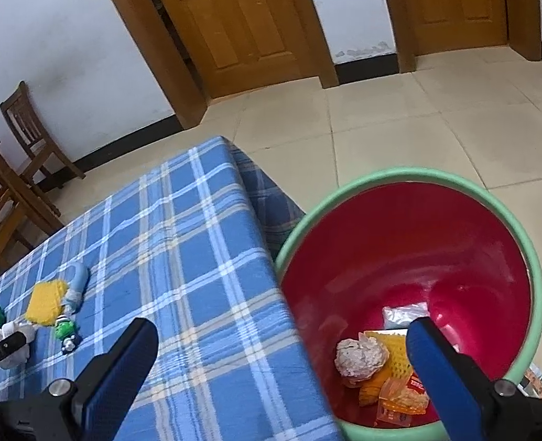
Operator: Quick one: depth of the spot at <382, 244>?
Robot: 0.360 m
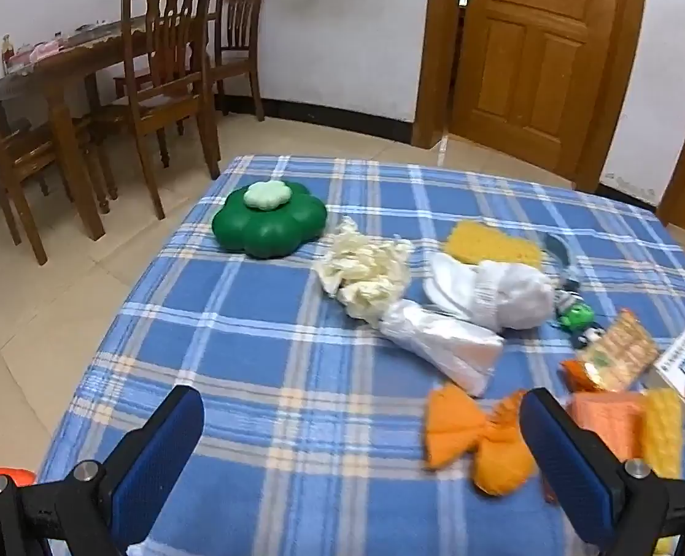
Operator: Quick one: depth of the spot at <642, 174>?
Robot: 1.326 m
